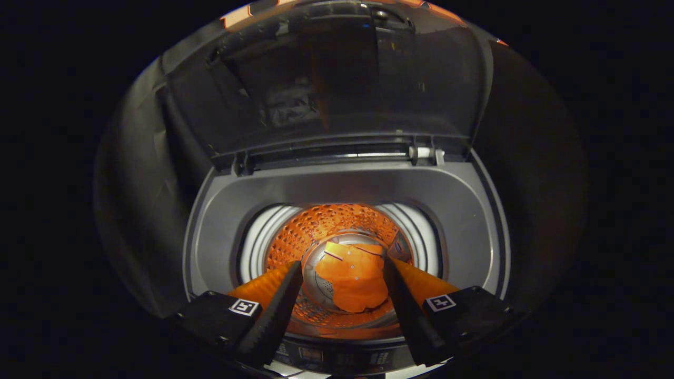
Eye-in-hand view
Check whether the distance from the camera to pixel <266, 301> exceeds 0.2m. (Y/N)
N
